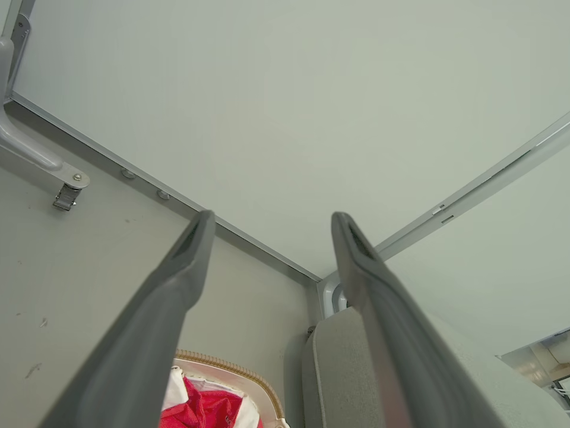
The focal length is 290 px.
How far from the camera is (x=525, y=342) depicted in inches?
48.70

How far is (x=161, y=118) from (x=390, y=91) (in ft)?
1.578

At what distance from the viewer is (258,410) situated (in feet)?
1.566

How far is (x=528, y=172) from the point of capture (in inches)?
28.93

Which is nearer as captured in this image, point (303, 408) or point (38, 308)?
point (38, 308)

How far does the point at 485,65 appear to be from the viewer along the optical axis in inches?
22.36

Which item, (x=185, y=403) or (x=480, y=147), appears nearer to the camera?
(x=185, y=403)

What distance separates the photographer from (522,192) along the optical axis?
77.3cm

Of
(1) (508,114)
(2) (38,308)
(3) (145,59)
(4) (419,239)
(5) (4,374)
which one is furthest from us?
(4) (419,239)

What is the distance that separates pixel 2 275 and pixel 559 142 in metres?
1.166

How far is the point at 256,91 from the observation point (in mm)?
569

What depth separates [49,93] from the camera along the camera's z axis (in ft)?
1.760

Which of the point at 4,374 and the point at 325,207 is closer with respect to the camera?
the point at 4,374

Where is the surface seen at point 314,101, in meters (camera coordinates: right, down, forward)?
(0.062, -0.233, 0.591)

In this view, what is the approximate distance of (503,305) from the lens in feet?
3.604

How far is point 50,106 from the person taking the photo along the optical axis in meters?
0.554

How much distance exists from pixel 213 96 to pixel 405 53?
379 millimetres

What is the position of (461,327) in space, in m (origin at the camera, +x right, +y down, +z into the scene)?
(0.687, 0.444, 1.165)

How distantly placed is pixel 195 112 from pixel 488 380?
82.5 cm

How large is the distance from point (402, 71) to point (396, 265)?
0.579 meters

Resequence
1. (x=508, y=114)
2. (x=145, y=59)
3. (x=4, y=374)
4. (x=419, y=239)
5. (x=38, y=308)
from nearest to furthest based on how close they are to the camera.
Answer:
(x=4, y=374)
(x=38, y=308)
(x=145, y=59)
(x=508, y=114)
(x=419, y=239)

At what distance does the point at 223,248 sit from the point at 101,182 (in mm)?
363

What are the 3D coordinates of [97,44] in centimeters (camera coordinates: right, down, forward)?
(-34.8, -31.5, 49.1)
